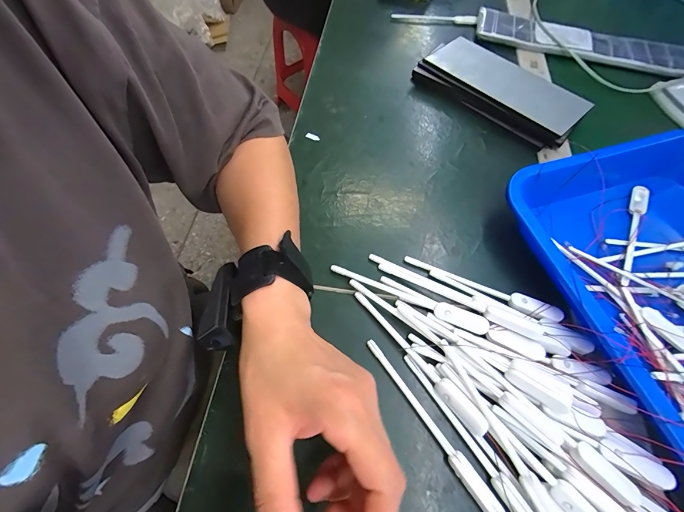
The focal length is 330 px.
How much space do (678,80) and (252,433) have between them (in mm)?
657

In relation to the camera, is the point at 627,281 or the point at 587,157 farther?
the point at 587,157

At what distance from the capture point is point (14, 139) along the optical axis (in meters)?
0.156

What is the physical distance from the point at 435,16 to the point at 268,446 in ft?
2.077

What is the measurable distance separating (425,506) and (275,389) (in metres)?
0.153

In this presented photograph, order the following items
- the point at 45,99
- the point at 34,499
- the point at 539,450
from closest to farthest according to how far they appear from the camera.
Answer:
the point at 45,99, the point at 34,499, the point at 539,450

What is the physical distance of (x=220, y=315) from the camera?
9.73 inches

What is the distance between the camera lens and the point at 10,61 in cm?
15.2

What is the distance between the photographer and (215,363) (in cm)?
40.2

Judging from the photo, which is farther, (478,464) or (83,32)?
(478,464)

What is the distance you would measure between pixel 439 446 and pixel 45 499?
10.13 inches

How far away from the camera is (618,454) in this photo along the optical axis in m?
0.231

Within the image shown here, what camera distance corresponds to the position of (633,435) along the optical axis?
0.772ft

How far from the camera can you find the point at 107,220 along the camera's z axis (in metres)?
0.206

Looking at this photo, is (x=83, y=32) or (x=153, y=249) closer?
(x=83, y=32)

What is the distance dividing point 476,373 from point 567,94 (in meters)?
0.372

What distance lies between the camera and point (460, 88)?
42.8 cm

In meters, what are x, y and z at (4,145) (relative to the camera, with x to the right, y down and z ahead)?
(-0.156, -0.051, 0.153)

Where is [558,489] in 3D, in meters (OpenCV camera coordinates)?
(0.146, 0.157, 0.223)

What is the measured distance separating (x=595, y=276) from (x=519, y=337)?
108mm

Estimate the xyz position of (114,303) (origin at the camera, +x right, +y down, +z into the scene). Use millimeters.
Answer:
(-146, 31, 213)

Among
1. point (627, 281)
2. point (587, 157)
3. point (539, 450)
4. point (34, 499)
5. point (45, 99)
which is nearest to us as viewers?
point (45, 99)

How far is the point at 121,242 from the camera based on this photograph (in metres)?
0.217
